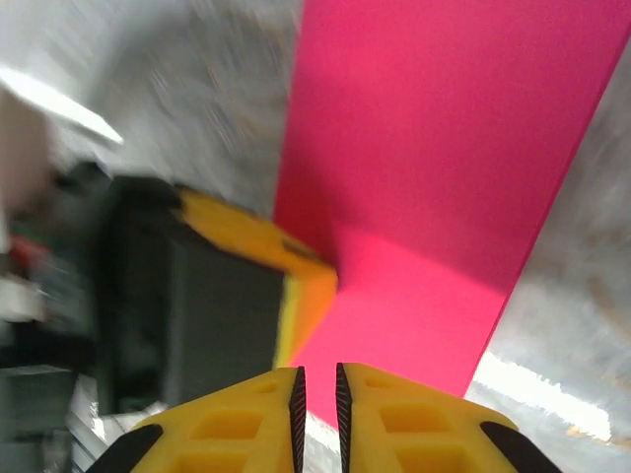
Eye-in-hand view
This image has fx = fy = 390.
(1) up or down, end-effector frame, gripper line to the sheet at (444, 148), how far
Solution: 4.5 cm up
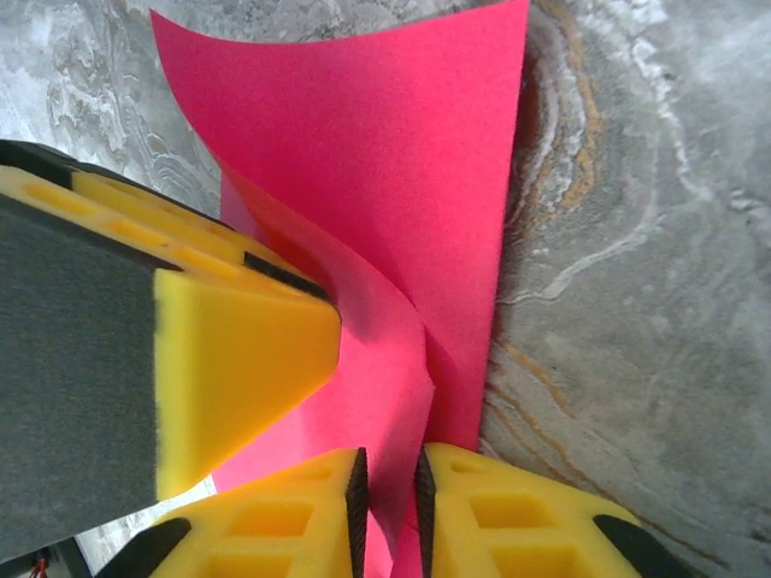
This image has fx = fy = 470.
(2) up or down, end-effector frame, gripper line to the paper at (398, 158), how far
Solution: 5.7 cm up
